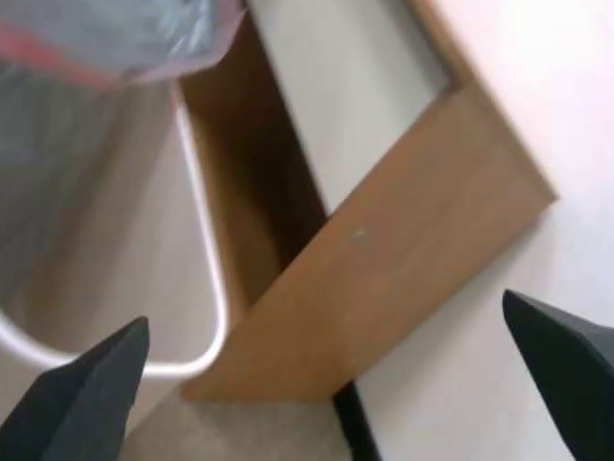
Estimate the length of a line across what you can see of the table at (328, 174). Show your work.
Actual span ≈ 48.1 cm
Endpoints: (207, 174), (540, 174)
Span in the image = 540 - 207 = 333 px
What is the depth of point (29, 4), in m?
0.242
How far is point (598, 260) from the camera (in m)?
0.559
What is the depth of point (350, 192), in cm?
42.5
